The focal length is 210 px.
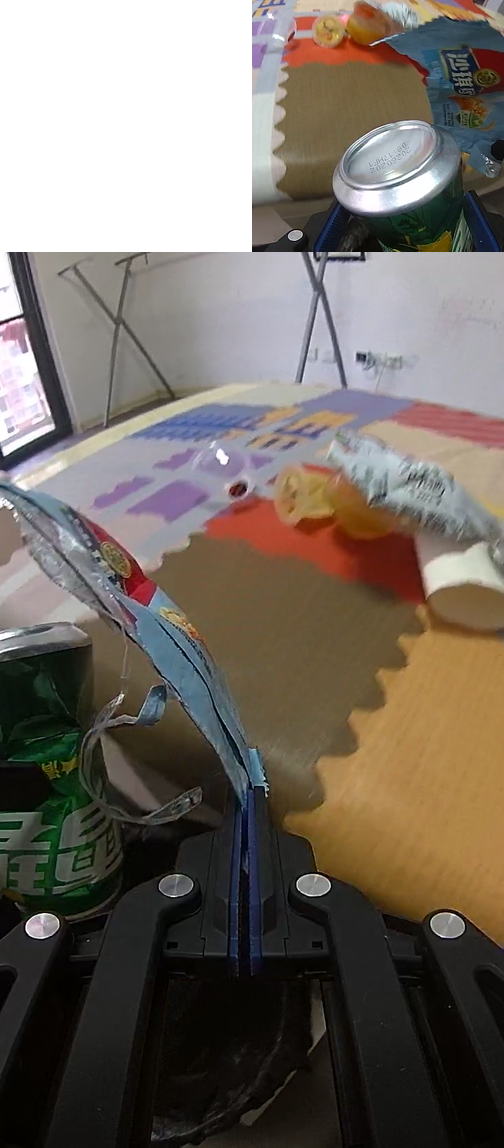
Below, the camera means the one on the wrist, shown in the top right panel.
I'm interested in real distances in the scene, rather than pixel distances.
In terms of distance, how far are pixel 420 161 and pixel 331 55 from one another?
218mm

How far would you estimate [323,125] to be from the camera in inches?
7.27

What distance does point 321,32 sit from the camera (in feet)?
0.83

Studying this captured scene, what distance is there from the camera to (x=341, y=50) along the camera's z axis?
0.27 meters

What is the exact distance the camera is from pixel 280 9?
0.34m

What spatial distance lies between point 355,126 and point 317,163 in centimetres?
5.0

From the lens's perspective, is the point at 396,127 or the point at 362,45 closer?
the point at 396,127

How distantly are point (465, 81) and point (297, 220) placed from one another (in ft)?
1.04

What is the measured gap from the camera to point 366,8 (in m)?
0.25

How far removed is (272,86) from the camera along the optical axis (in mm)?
203

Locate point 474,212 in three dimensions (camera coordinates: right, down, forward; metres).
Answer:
(0.046, 0.042, 0.087)

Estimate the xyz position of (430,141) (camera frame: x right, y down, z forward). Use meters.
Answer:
(0.023, 0.006, 0.089)

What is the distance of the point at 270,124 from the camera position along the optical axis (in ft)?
0.57

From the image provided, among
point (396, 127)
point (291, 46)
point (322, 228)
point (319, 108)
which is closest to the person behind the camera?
point (322, 228)

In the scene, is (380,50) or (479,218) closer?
(479,218)

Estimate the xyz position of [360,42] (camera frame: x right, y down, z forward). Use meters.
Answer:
(-0.027, -0.116, 0.274)

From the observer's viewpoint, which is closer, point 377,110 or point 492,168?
point 492,168

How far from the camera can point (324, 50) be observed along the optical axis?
260 mm

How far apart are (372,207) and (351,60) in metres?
0.22

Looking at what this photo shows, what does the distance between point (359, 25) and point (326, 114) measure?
0.453ft

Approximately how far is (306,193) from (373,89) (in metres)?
0.13

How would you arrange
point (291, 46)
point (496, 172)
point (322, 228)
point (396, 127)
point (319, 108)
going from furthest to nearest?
point (291, 46) > point (319, 108) > point (496, 172) > point (396, 127) > point (322, 228)

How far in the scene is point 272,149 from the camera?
0.16m
